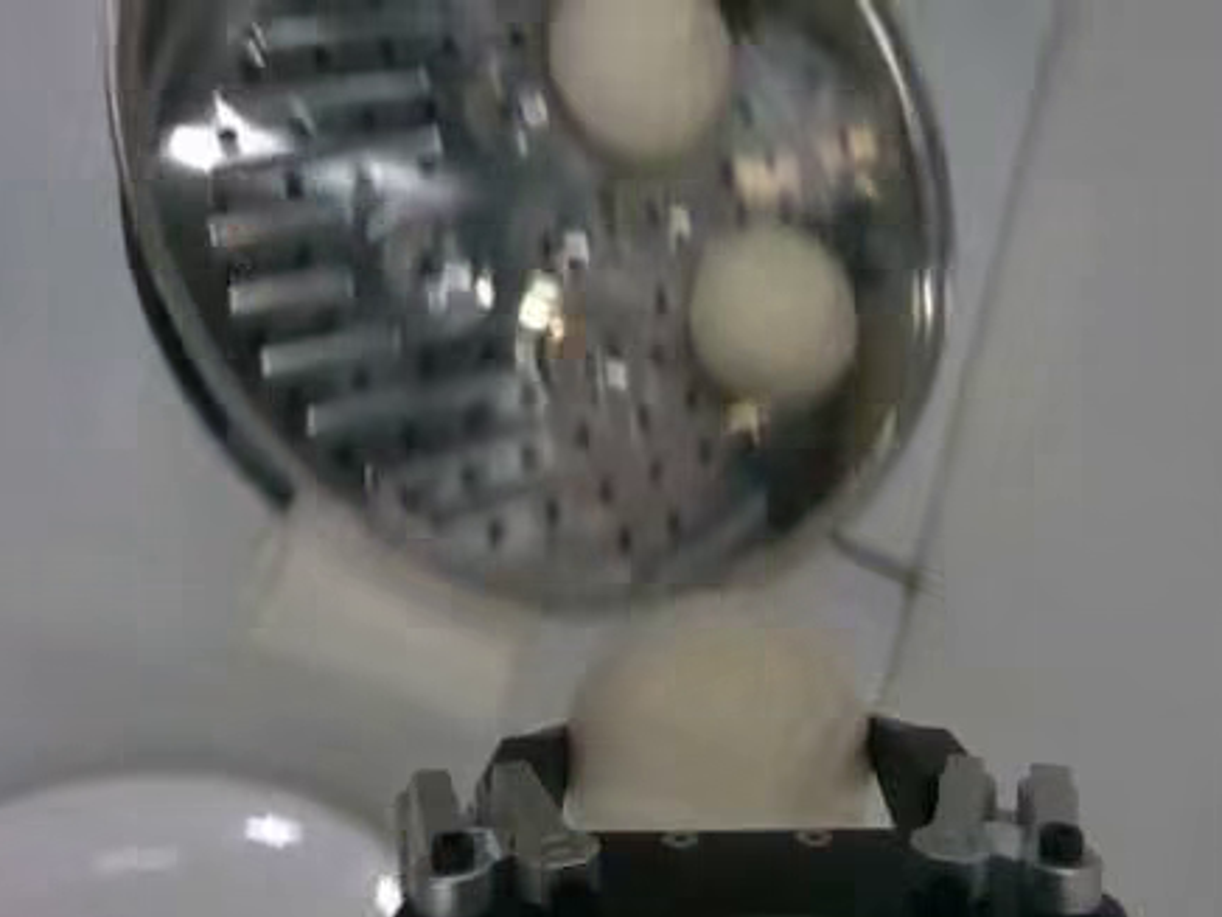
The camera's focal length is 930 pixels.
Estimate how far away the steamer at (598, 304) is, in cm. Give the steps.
Real size ≈ 30.7 cm
Endpoints: (147, 304), (945, 304)
Size in pixels = 945 - 147 = 798 px
Depth = focal length * real size / size in pixels = 930 * 30.7 / 798 = 35.8 cm
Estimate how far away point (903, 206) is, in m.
0.41
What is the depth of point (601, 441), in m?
0.39
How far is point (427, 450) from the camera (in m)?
0.35
